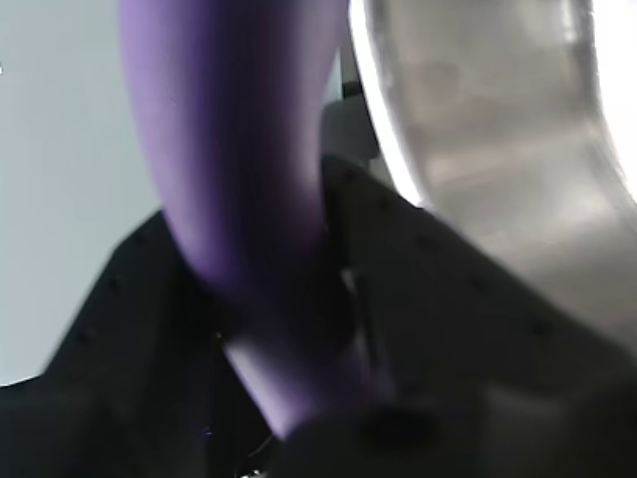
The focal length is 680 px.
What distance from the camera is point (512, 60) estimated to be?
24.2 centimetres

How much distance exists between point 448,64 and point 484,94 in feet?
0.058

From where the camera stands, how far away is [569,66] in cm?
24.3

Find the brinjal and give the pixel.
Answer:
(244, 96)

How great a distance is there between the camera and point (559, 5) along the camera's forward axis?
0.771 feet

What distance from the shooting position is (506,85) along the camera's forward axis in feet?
0.801

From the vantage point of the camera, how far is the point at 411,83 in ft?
0.794

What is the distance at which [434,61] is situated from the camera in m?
0.240

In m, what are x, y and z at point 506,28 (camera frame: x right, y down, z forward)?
(0.070, -0.080, 0.238)

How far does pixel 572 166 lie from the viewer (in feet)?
0.809

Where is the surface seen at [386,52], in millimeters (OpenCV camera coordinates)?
(24, -68, 238)

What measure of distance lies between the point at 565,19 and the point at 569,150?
52 millimetres

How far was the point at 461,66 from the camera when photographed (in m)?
0.241
